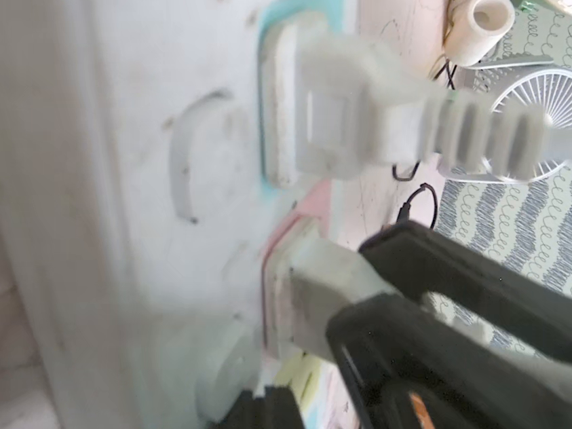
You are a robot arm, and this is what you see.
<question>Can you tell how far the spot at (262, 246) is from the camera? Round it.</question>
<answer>~0.09 m</answer>
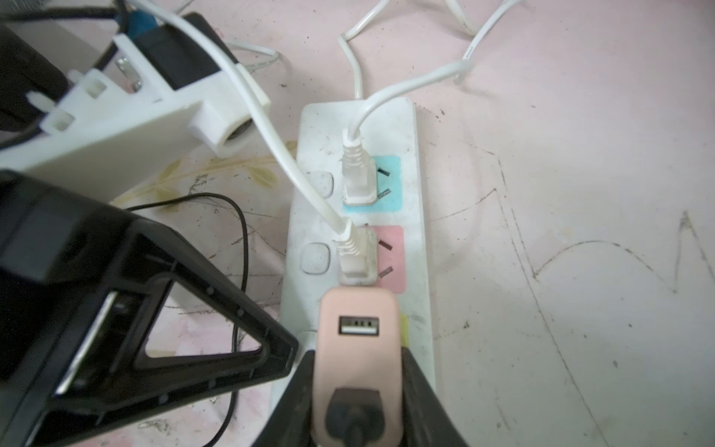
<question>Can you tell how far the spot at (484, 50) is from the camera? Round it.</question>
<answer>~0.21 m</answer>
